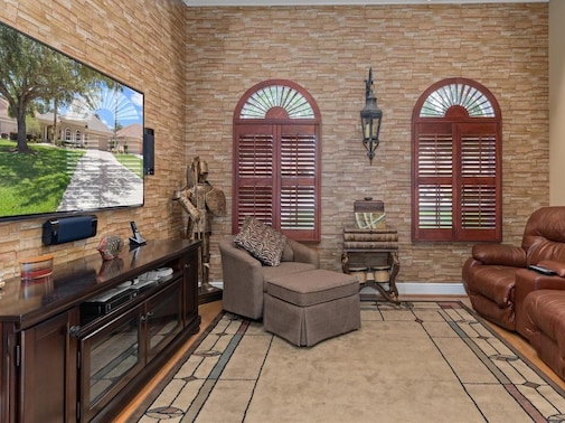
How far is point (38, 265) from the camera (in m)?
1.77
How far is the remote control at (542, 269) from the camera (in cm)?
284.2
